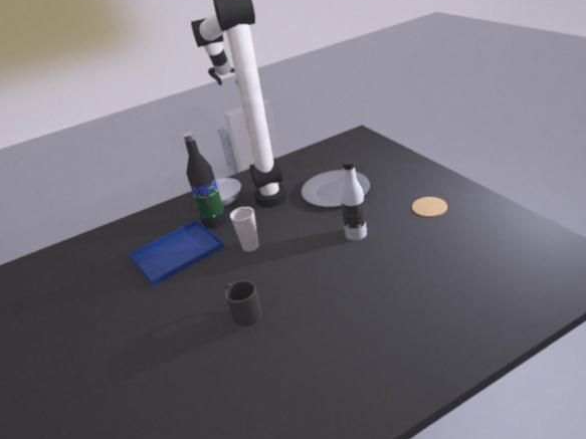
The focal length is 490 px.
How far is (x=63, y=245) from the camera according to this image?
1.56m

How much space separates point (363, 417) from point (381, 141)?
1141mm

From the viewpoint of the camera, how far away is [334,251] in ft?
4.32

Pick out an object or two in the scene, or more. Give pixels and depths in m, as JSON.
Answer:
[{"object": "bottle", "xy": [203, 186], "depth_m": 1.421}, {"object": "coaster", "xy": [429, 207], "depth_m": 1.408}, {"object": "tray", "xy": [176, 252], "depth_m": 1.426}]

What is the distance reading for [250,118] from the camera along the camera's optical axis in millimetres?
1371

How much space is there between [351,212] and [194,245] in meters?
0.48

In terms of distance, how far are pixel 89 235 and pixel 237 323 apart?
2.337ft

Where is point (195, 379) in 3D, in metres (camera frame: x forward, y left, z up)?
(1.039, 0.208, -0.341)

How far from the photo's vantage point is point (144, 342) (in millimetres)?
1154

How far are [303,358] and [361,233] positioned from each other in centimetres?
42.7

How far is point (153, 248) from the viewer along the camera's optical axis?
1.46 metres

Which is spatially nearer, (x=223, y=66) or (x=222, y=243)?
(x=222, y=243)

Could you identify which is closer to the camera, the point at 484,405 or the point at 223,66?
the point at 223,66

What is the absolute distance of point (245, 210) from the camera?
4.469 feet

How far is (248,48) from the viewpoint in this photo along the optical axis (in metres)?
1.25

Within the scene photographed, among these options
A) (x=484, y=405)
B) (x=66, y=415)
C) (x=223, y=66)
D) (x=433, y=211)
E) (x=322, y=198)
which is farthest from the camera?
(x=484, y=405)

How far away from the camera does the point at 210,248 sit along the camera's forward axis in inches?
54.56

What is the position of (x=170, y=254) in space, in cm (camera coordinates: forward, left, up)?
(142.3, 35.6, -10.3)
